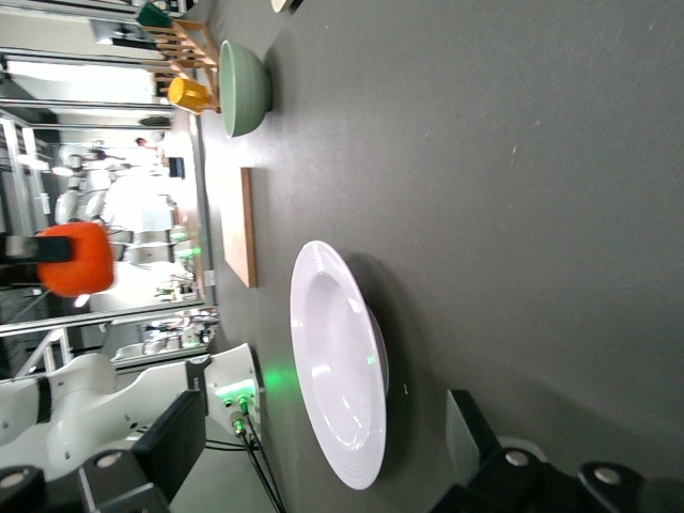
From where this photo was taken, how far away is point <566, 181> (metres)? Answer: 0.179m
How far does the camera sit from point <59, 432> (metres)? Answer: 0.731m
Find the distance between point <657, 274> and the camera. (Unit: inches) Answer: 5.9in
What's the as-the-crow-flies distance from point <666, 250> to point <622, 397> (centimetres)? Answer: 6.2cm
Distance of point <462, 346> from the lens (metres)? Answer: 0.255m
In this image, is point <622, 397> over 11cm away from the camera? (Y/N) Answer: Y
